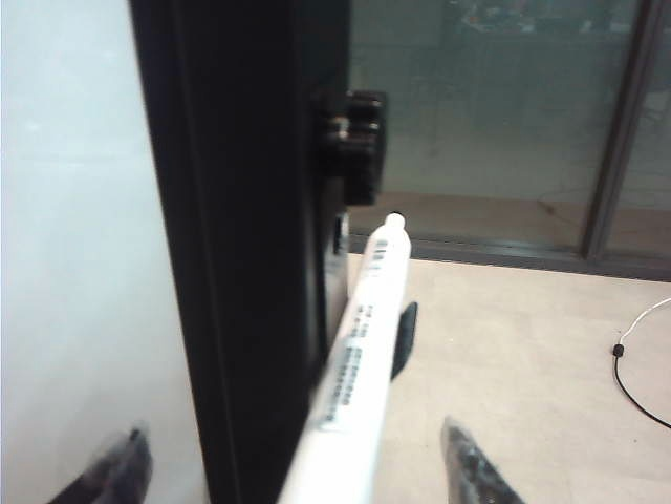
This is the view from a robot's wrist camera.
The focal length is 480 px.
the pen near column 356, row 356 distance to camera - 103 mm
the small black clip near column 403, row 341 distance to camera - 117 mm
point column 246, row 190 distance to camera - 83 mm
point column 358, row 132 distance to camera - 84 mm
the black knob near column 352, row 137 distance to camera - 84 mm
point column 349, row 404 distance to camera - 91 mm
